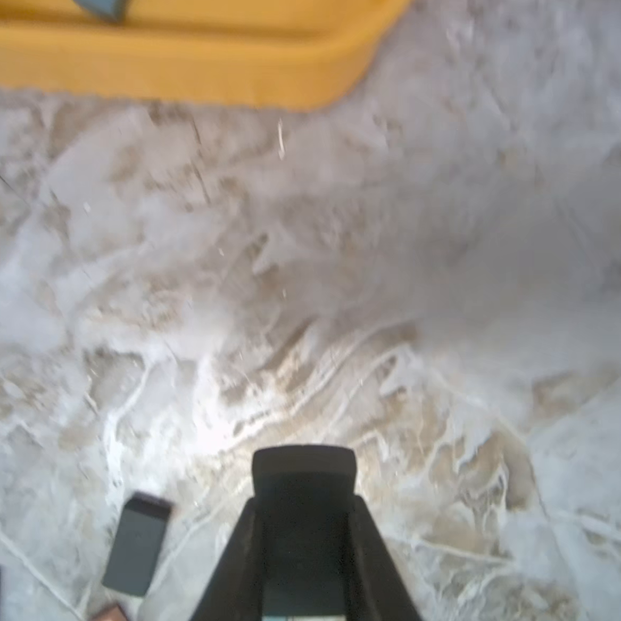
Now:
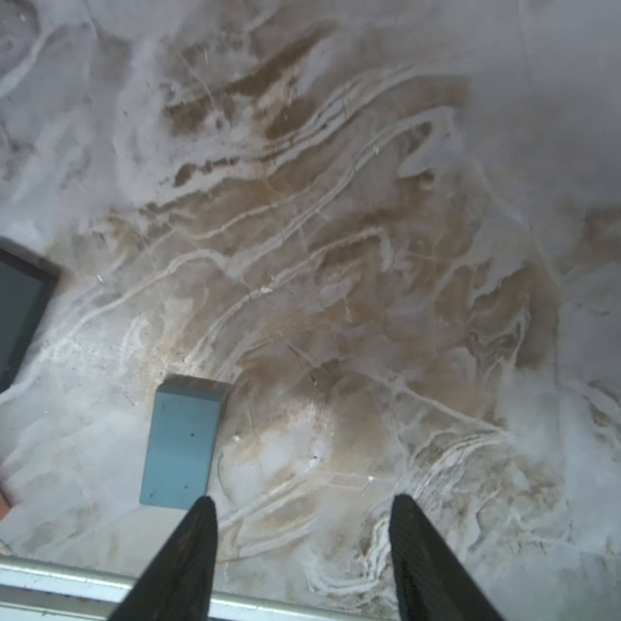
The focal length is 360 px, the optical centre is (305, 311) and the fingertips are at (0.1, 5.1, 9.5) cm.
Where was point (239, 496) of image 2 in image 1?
out of view
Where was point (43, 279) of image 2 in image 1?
[163, 516]
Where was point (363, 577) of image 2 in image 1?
out of view
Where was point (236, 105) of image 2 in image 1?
[264, 379]
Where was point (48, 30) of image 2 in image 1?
[149, 366]
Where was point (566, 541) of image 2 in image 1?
out of view
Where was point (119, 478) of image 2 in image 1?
out of view
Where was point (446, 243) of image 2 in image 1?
[426, 431]
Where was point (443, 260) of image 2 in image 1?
[427, 443]
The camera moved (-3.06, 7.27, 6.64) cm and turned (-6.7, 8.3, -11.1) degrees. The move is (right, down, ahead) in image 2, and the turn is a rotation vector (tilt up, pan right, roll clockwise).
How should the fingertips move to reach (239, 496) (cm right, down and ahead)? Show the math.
In image 1: out of view, so can't triangulate
Depth by eye ≈ 15.4 cm
Right of the camera ≈ -2.9 cm
Down from the camera ≈ 7.4 cm
Offset = (right, down, depth) - fingertips = (-2.9, 7.4, 15.4) - (0.1, 5.1, 9.5) = (-3.0, 2.3, 5.9) cm
Between the fingers? no
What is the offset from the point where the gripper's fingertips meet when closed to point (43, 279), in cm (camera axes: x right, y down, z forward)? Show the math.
In image 1: (163, 516)
Lens distortion: small, but non-square pixels can throw off triangulation
Depth by eye ≈ 12.4 cm
Right of the camera = (x - centre x) * depth / focal length = (43 - 305) * 12.4 / 360 = -9.0 cm
Down from the camera = (y - centre y) * depth / focal length = (279 - 311) * 12.4 / 360 = -1.1 cm
Offset = (right, down, depth) - fingertips = (-9.0, -1.1, 12.4) - (0.1, 5.1, 9.5) = (-9.1, -6.2, 2.9) cm
Between the fingers? no
